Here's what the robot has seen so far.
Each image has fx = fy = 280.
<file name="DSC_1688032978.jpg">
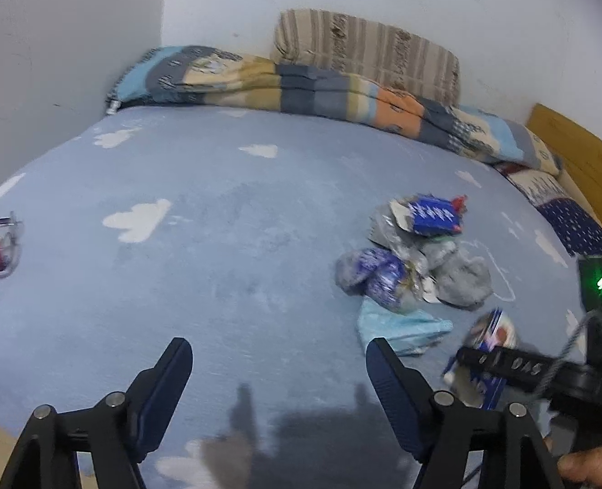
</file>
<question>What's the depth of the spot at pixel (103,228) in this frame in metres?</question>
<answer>0.293</answer>
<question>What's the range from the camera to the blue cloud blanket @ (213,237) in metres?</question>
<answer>0.311</answer>
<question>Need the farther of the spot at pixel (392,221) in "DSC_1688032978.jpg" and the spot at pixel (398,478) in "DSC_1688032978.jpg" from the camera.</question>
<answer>spot at pixel (392,221) in "DSC_1688032978.jpg"</answer>
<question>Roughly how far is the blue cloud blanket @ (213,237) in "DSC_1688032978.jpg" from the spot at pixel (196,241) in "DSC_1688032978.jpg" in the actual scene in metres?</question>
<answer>0.020</answer>
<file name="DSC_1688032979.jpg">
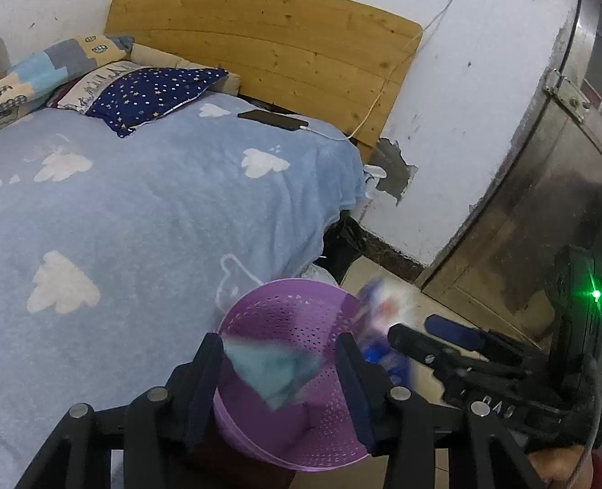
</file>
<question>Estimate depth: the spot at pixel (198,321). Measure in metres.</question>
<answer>0.275</answer>
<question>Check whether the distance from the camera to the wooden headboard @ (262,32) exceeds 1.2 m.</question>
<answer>nope</answer>
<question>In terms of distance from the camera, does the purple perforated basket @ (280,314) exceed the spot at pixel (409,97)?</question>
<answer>nope</answer>
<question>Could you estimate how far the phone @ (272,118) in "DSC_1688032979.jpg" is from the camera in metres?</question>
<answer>0.625</answer>
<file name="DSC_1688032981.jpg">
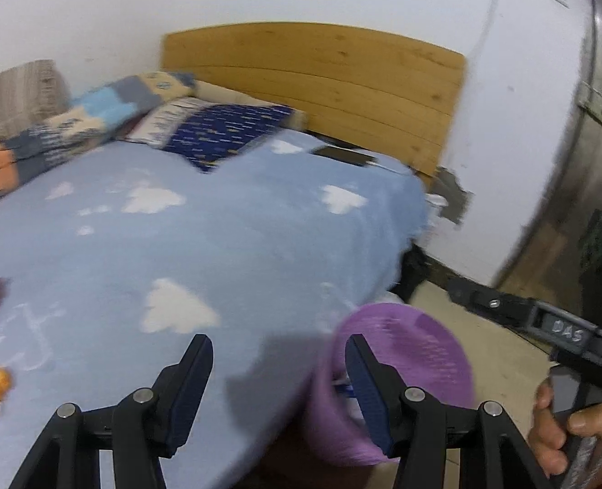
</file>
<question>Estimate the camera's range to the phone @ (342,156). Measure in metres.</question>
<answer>0.699</answer>
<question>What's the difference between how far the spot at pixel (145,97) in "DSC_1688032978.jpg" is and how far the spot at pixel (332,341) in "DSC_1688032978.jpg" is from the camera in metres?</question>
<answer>0.517</answer>
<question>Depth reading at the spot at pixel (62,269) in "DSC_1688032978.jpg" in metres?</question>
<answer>0.231</answer>
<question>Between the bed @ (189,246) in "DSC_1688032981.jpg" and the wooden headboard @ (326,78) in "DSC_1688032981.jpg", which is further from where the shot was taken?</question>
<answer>wooden headboard</answer>
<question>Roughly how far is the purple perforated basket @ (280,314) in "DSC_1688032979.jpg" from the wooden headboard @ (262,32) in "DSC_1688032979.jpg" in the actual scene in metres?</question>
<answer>0.793</answer>
